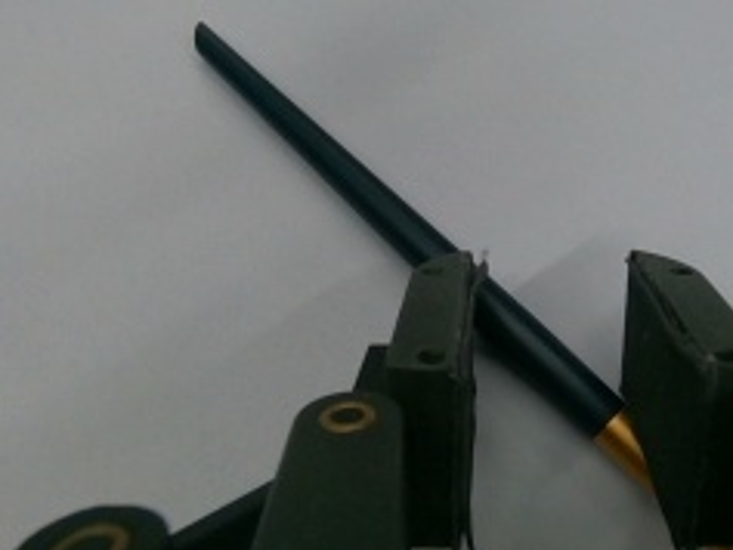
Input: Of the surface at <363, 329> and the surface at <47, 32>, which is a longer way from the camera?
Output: In terms of distance to the camera, between the surface at <363, 329> and the surface at <47, 32> the larger belongs to the surface at <47, 32>.
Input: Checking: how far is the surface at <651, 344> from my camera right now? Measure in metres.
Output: The estimated depth of the surface at <651, 344> from the camera is 0.075 m.
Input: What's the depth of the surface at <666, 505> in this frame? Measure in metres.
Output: The surface at <666, 505> lies at roughly 0.072 m from the camera.
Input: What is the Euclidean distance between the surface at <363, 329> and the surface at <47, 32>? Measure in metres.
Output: The distance separating the surface at <363, 329> and the surface at <47, 32> is roughly 0.094 m.
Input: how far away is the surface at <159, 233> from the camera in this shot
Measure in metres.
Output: The surface at <159, 233> is at a depth of 0.127 m.
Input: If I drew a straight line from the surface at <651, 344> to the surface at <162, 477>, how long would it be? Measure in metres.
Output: From the surface at <651, 344> to the surface at <162, 477> it is 0.077 m.
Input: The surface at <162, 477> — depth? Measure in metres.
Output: In this image, the depth of the surface at <162, 477> is roughly 0.111 m.
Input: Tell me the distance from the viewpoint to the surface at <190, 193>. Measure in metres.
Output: In this image, the depth of the surface at <190, 193> is roughly 0.130 m.
